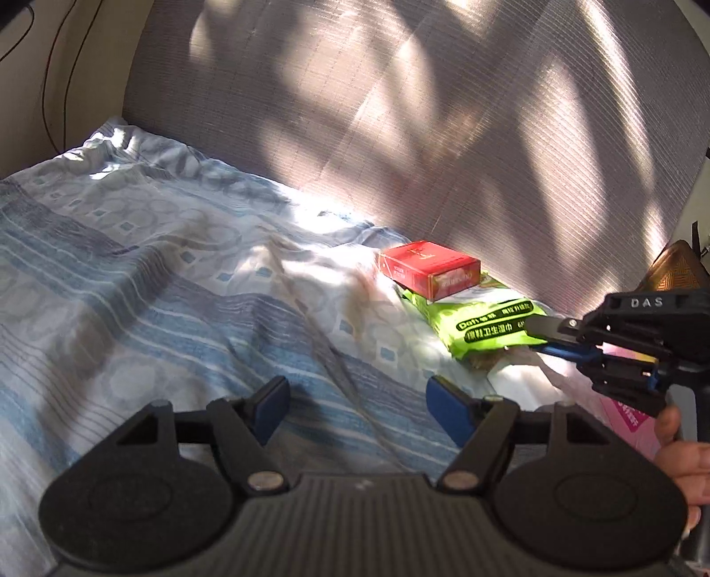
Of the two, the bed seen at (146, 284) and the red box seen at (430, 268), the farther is the red box.
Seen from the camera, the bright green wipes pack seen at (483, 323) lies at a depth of 235 mm.
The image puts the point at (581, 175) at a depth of 321 mm.
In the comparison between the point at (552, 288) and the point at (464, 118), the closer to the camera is the point at (464, 118).
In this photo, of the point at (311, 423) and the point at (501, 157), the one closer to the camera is the point at (311, 423).
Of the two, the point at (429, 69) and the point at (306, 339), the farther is the point at (429, 69).
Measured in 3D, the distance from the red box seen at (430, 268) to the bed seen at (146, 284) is 216 mm.
